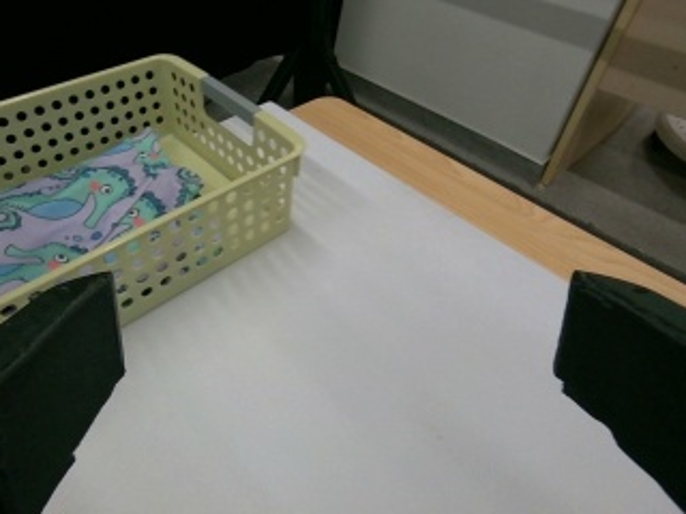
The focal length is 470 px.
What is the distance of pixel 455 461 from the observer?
0.898 feet

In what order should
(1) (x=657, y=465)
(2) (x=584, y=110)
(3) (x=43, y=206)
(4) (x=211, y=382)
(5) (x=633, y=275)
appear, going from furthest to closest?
(2) (x=584, y=110), (5) (x=633, y=275), (3) (x=43, y=206), (4) (x=211, y=382), (1) (x=657, y=465)

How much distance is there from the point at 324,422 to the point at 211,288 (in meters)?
0.133

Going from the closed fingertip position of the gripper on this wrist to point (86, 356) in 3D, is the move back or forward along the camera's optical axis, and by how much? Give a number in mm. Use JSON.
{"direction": "back", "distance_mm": 38}

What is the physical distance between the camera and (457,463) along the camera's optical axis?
0.896ft

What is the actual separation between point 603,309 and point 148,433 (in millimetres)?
259

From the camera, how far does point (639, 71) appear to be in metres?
1.189

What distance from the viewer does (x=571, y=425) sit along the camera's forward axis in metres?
0.296

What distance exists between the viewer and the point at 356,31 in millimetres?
1601

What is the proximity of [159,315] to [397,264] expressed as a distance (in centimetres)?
18.6

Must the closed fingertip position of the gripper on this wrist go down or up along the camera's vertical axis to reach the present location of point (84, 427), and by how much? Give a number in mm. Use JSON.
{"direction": "down", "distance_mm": 23}

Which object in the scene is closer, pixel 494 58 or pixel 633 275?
pixel 633 275

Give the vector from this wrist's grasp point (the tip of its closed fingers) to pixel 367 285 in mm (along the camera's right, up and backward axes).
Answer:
(20, -16, -246)

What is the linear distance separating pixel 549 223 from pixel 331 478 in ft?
1.050

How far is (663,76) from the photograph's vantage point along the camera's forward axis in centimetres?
116.5

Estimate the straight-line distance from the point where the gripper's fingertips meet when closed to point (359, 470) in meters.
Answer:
0.190

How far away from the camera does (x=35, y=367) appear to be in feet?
0.201

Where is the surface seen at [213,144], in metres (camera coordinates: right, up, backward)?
(-0.124, 0.107, -0.433)

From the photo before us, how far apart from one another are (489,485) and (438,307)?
123 millimetres

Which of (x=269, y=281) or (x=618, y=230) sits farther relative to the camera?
(x=618, y=230)

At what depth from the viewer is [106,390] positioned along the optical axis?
0.082m

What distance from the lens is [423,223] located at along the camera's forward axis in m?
0.413

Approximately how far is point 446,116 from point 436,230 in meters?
1.257

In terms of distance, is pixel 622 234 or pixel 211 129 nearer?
pixel 211 129

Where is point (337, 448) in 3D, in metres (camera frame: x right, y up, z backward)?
(-0.004, -0.112, -0.271)

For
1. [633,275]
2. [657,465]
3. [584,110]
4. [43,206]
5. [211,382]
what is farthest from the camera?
[584,110]

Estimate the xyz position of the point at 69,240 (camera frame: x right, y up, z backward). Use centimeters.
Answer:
(-19.8, 1.2, -31.9)
